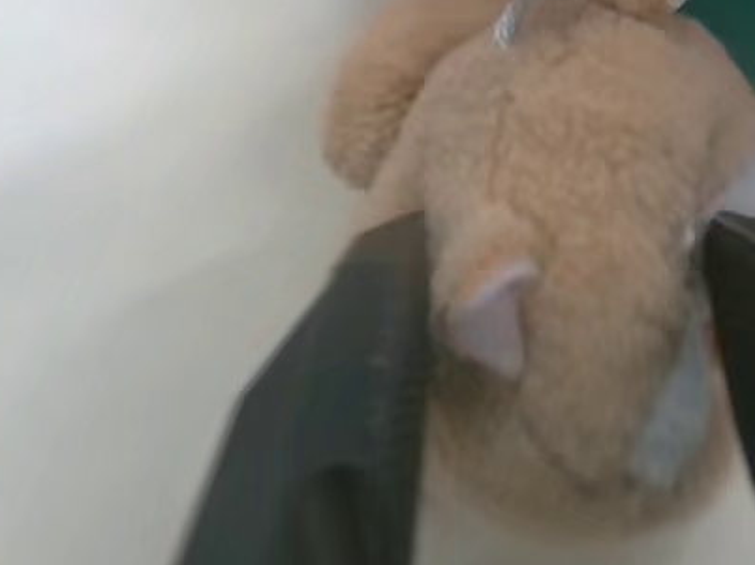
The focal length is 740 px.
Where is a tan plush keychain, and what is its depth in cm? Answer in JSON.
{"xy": [560, 237], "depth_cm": 8.4}
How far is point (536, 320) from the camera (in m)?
0.083
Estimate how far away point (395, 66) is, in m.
0.114
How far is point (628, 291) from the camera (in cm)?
8.3
